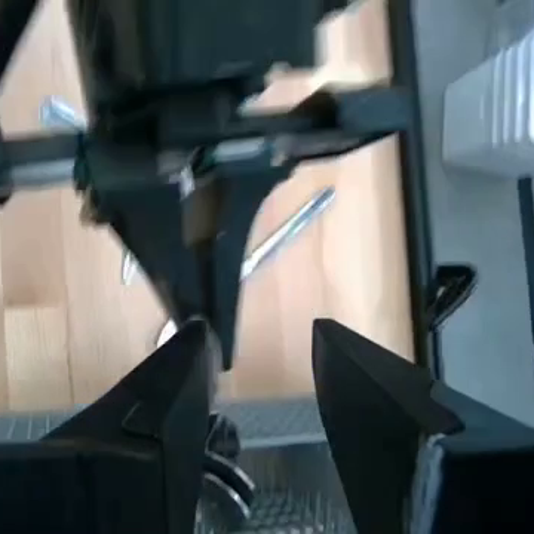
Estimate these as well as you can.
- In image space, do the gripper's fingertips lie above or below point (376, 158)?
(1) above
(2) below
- (2)
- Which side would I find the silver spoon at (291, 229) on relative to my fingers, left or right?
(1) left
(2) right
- (2)
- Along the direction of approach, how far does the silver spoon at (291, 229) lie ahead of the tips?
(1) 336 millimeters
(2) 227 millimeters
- (1)
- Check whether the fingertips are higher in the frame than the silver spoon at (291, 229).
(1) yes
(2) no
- (2)
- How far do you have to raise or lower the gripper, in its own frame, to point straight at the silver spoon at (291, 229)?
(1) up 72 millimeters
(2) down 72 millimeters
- (2)
